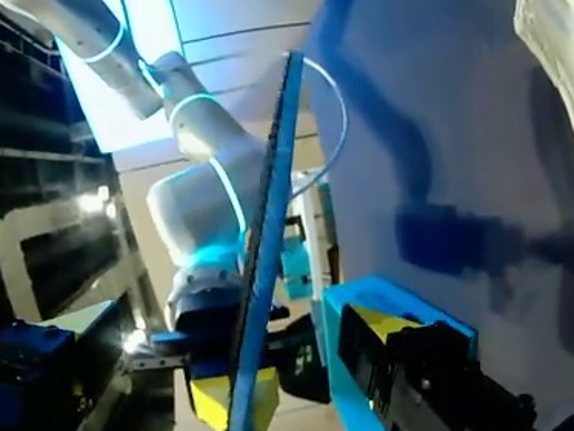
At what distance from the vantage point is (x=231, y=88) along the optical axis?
82.17 inches

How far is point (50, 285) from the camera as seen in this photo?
3.578 m

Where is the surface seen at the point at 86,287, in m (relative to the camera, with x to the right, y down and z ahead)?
(-3.089, 1.215, 4.359)

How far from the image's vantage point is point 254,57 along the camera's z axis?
6.718 feet

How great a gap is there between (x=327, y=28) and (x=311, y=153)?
1.642m

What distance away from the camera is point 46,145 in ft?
12.395

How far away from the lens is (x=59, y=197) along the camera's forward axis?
13.074 ft

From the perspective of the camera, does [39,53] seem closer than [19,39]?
No

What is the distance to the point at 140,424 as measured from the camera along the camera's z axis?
14.128 feet

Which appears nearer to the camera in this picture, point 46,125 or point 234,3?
point 234,3

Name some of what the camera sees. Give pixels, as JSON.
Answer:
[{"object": "insole", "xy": [257, 271]}, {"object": "shoe", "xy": [573, 10]}]

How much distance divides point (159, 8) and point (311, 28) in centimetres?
98.3

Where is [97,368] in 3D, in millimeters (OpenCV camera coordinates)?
(-55, 49, 80)

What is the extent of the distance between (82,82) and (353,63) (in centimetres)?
151.0

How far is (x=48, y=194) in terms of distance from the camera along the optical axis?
3782mm

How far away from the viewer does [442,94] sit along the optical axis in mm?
365

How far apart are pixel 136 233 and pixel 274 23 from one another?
6.176 feet

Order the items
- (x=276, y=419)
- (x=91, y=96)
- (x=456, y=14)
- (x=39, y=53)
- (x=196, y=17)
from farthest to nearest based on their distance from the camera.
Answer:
1. (x=39, y=53)
2. (x=276, y=419)
3. (x=196, y=17)
4. (x=91, y=96)
5. (x=456, y=14)
